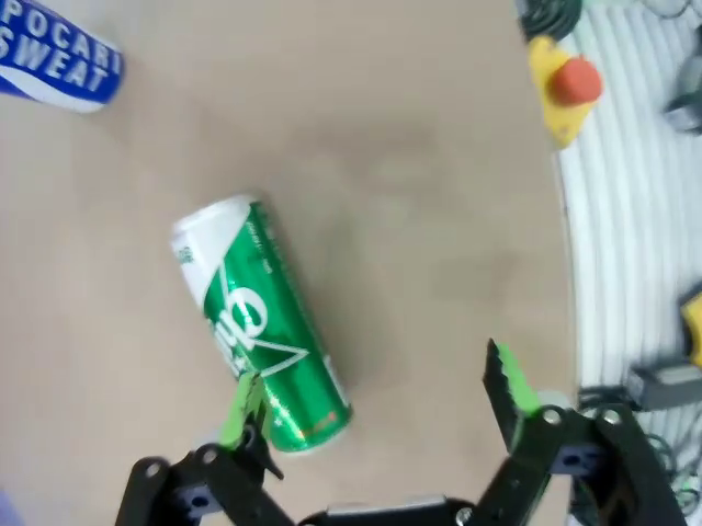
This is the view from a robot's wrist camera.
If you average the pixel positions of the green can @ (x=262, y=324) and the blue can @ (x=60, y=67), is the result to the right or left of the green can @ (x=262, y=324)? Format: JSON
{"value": "left"}
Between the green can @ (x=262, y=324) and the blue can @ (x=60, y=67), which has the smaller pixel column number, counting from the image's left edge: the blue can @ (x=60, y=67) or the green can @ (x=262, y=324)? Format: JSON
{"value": "the blue can"}
